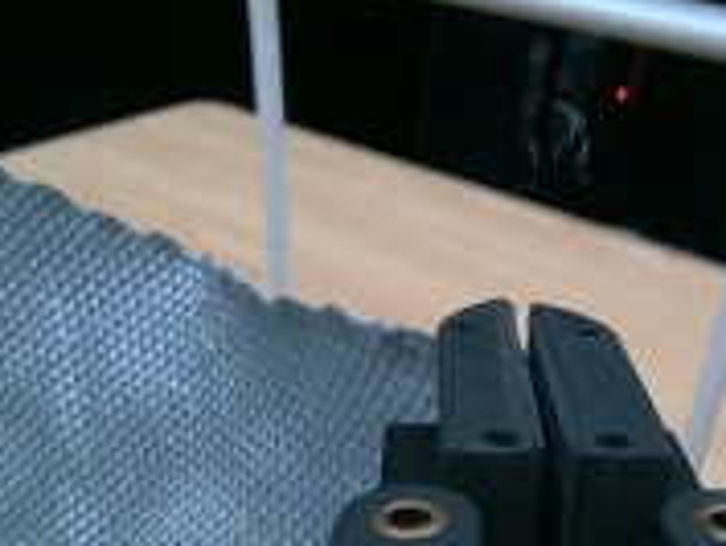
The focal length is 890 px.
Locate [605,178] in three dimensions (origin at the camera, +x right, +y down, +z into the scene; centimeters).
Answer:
(55.8, -21.6, 203.0)

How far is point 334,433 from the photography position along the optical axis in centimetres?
13.5

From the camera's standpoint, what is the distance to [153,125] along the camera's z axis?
2.284 ft

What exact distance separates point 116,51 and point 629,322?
1.16 m

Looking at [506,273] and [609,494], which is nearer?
[609,494]

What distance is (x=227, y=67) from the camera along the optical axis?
1601mm

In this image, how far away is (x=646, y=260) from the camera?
0.53 m

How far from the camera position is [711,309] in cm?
47.8

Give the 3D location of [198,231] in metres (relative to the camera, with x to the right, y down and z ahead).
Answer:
(-0.094, -0.023, 0.538)

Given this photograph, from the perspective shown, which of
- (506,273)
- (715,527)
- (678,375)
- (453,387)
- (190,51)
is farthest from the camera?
(190,51)

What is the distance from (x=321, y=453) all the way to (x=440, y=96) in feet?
4.96

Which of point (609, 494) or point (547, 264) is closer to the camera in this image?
point (609, 494)

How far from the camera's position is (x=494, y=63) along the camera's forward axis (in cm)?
159.6

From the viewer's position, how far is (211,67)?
1.57 m

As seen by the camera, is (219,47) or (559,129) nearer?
(219,47)

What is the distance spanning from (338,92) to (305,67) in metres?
0.07

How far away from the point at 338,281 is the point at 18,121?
1.01 meters

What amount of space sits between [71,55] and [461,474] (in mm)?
1415

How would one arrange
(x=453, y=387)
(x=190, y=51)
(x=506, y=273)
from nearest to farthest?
1. (x=453, y=387)
2. (x=506, y=273)
3. (x=190, y=51)

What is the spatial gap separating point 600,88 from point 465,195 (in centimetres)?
153.3

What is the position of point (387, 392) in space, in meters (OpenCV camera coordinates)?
(0.004, 0.017, 0.127)

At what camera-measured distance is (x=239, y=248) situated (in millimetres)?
518

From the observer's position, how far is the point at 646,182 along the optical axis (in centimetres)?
205.9
